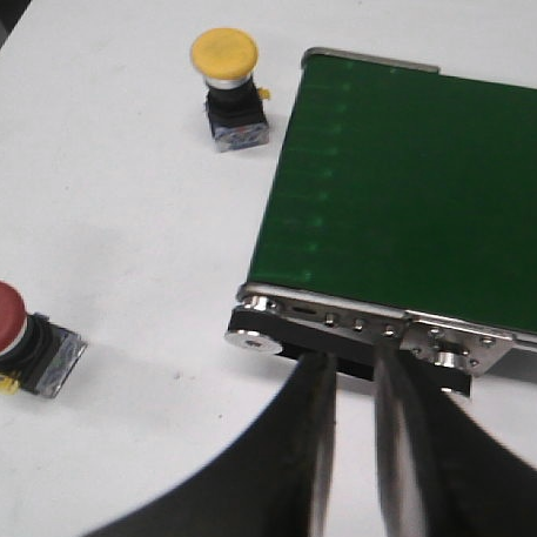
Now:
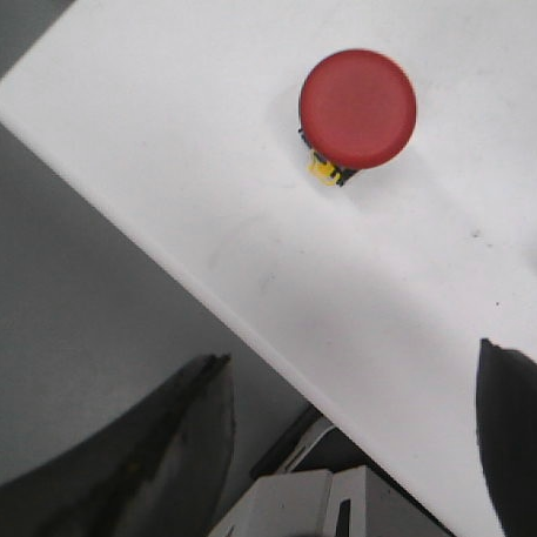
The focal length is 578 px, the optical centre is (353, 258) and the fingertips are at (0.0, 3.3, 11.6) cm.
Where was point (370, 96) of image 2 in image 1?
out of view
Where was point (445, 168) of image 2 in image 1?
[131, 344]
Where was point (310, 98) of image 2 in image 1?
out of view
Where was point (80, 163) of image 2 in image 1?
out of view
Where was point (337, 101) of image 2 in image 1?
out of view
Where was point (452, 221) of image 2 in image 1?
[154, 377]
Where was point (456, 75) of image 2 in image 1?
[110, 282]
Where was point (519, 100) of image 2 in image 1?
[164, 274]
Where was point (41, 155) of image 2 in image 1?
out of view
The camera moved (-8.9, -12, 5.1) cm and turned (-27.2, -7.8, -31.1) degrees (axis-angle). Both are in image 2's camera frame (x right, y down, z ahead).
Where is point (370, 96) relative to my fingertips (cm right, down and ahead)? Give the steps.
In image 1: out of view, so can't triangulate
Estimated depth ≈ 18.8 cm
Right of the camera = (x - centre x) × depth / focal length = (370 - 353) × 18.8 / 578 = 0.6 cm
Down from the camera = (y - centre y) × depth / focal length = (96 - 258) × 18.8 / 578 = -5.3 cm
From the fingertips = (right, down, depth) - fingertips = (0.6, -5.3, 18.8) - (0.0, 3.3, 11.6) = (0.6, -8.6, 7.2) cm
Would closing now pinch that exact spot? no
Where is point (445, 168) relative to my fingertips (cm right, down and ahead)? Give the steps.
In image 1: (131, 344)
Lens distortion: small
Corrected for the turn = (131, 344) rotated by (27.2, 7.8, 31.1) degrees = (263, -38)
Shift in y = -38 - 168 = -206 px
Pixels from centre = -38 - 258 = -296 px
Depth = (focal length × move down - pixels from centre × move ahead) / shift = (578 × (-12) - (-296) × 5.1) / (-206) = (-6936 - (-1509.6)) / (-206) = -5426.4 / (-206) = 26.3 cm
Right of the camera = (x - centre x) × depth / focal length = (445 - 353) × 26.3 / 578 = 4.2 cm
Down from the camera = (y - centre y) × depth / focal length = (168 - 258) × 26.3 / 578 = -4.1 cm
From the fingertips = (right, down, depth) - fingertips = (4.2, -4.1, 26.3) - (0.0, 3.3, 11.6) = (4.2, -7.4, 14.7) cm
Would closing now pinch that exact spot? no
